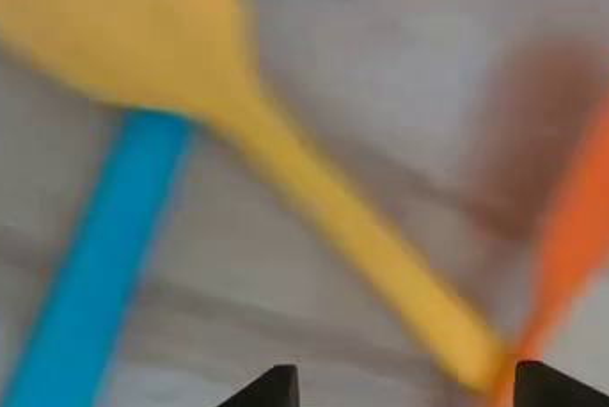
The horizontal offset in the image from the tool tip to the yellow handle at column 460, row 340 is 23 millimeters to the right.
The remaining forward travel before the fingers are even with the yellow handle at column 460, row 340 is 58 millimeters.
